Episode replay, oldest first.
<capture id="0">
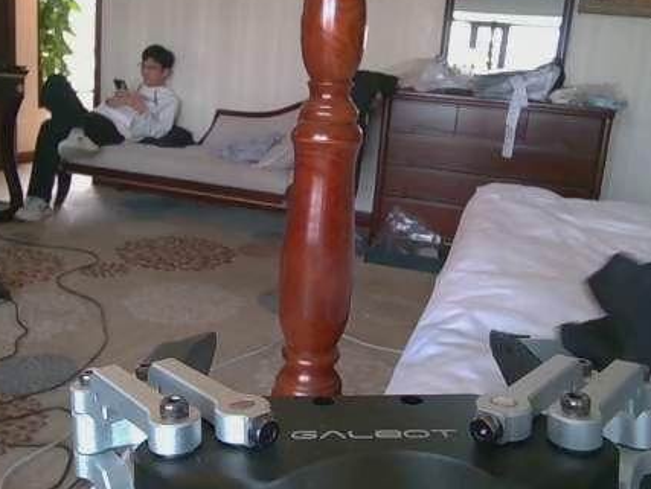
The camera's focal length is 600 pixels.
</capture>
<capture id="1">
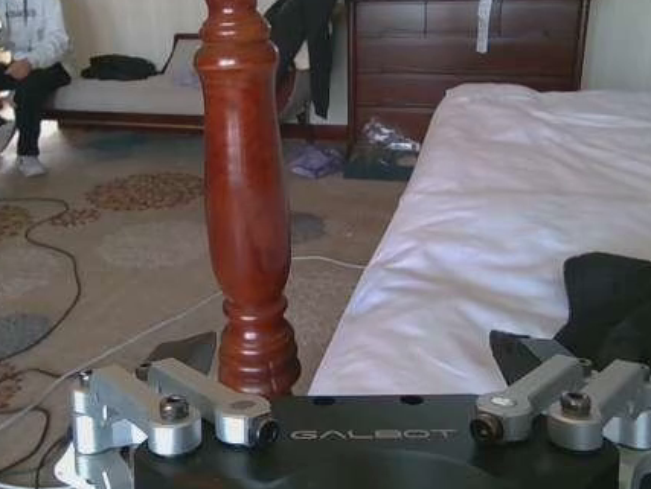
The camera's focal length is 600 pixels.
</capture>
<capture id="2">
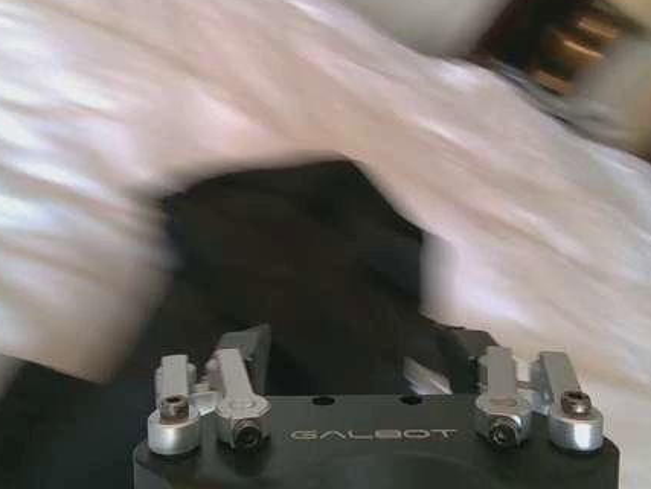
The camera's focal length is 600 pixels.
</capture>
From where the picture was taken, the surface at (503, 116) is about 5.0 feet away.
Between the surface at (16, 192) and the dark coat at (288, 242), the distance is 0.7 feet.
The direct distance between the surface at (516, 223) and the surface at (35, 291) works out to 2.6 feet.
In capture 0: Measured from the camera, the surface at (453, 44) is 11.3 feet away.
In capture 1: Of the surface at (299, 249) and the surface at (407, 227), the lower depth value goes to the surface at (407, 227).
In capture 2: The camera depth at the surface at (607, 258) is 3.5 feet.
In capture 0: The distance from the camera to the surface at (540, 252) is 3.5 feet.
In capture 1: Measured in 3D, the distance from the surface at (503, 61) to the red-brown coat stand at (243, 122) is 8.5 feet.
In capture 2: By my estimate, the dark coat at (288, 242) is 1.7 feet from the camera.
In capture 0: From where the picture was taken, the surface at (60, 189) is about 11.6 feet away.
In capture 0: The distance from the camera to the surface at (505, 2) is 10.9 feet.
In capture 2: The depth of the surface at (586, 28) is 8.1 feet.
